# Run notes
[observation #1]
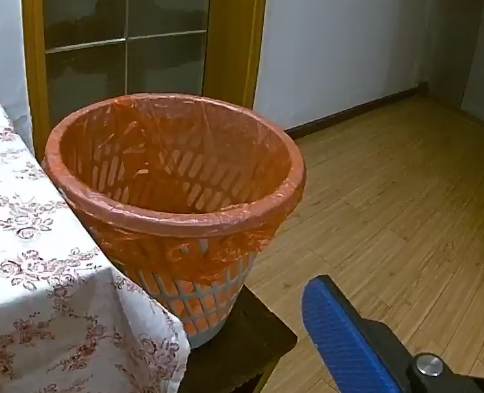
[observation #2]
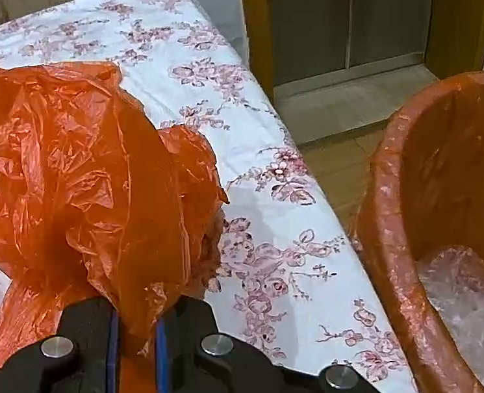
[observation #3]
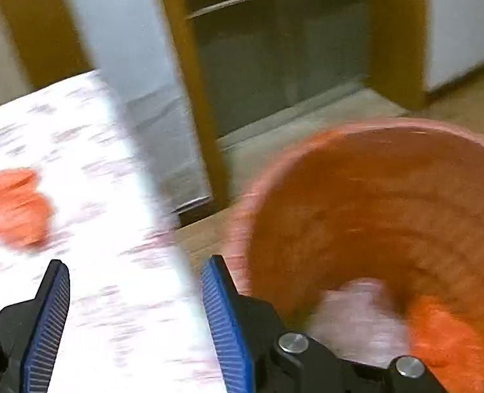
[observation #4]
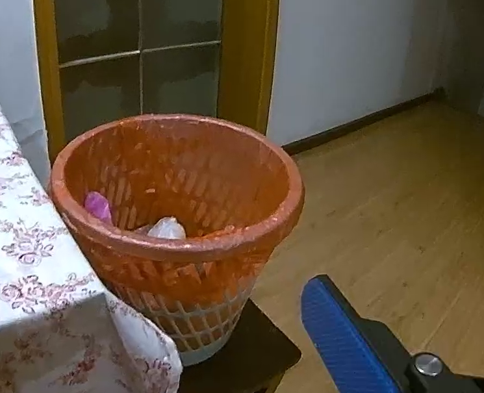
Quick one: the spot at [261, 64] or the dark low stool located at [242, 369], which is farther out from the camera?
the spot at [261, 64]
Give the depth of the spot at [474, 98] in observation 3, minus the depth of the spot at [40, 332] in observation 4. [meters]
1.415 m
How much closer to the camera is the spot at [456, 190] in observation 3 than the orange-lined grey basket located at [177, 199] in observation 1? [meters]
0.259 m
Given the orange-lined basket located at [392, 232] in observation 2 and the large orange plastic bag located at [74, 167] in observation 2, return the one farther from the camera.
the orange-lined basket
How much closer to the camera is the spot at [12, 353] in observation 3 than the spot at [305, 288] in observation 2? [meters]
0.089 m
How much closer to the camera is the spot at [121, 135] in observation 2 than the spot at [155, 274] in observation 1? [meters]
0.264 m
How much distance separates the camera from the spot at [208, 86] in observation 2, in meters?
about 0.261 m
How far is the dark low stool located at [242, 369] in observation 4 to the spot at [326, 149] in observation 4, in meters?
about 1.922 m
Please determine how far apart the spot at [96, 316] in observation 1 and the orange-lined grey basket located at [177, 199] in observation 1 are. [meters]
about 0.346 m
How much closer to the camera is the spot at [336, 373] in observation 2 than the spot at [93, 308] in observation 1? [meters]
0.187 m
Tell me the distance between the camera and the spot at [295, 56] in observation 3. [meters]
about 1.531 m
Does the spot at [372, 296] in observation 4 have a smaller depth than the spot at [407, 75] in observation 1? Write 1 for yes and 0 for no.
1
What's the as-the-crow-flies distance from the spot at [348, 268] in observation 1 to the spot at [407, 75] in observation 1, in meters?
about 2.521 m
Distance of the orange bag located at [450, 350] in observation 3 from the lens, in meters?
about 0.329 m
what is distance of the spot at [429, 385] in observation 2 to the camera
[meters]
about 0.139 m
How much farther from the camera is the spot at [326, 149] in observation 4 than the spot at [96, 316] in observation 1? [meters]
2.066 m
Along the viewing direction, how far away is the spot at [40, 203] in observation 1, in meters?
about 0.291 m
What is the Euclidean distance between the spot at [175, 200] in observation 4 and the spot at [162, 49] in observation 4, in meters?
about 1.259 m
